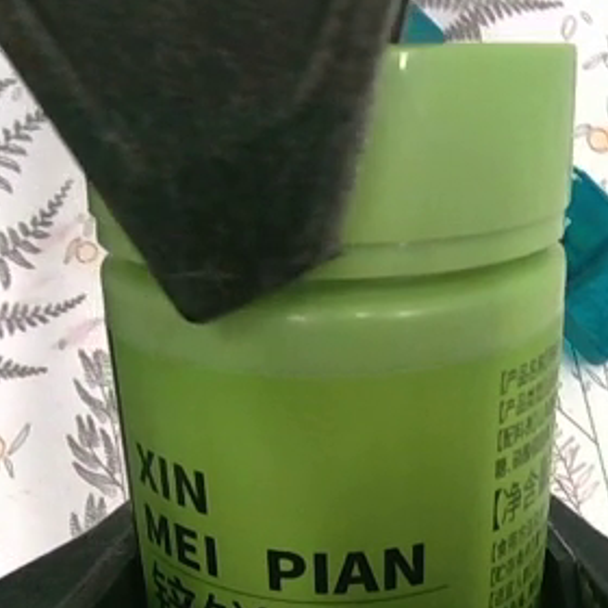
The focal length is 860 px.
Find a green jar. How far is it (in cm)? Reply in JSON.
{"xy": [339, 441], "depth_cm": 7.5}
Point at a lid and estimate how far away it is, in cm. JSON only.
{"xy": [465, 168], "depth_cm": 6.9}
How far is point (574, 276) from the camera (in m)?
0.274
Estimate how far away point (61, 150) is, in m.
0.302
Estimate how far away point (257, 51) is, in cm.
5.6
